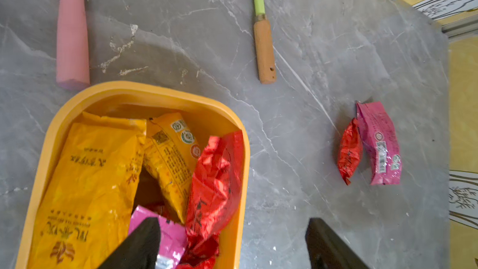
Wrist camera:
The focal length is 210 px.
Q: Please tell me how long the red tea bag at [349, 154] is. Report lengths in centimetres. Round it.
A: 9
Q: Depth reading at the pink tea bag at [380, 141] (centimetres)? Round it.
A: 34
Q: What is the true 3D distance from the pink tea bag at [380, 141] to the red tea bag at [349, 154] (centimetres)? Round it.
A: 8
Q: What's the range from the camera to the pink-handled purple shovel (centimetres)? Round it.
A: 19
